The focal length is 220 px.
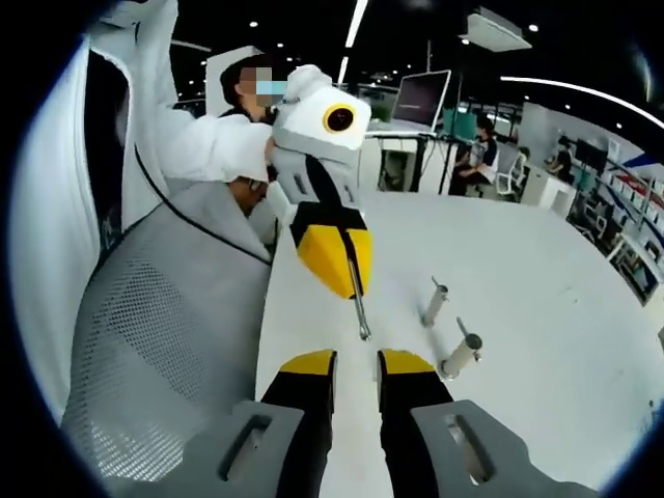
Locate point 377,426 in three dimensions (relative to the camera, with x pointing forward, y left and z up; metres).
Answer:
(0.159, -0.030, -0.162)

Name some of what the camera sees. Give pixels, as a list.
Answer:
- thin cotter pin (358, 301)

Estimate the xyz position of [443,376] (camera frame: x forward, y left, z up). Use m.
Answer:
(0.197, -0.107, -0.133)

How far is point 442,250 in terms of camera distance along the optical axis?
0.39 m

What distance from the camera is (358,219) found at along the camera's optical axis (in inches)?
6.48

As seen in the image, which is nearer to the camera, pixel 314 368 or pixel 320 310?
pixel 314 368

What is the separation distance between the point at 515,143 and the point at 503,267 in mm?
4961

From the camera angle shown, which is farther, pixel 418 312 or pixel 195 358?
pixel 418 312

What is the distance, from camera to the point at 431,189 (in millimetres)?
2013

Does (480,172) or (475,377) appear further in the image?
(480,172)

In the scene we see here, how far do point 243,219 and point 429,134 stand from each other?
1.941ft

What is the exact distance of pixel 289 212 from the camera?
140mm

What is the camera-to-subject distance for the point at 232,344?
0.750 feet

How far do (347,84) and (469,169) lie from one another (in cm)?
342.2

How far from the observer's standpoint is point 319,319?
0.868 feet

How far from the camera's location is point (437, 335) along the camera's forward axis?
0.24m

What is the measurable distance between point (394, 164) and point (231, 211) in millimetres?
2474

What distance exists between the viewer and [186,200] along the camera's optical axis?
22.1 cm
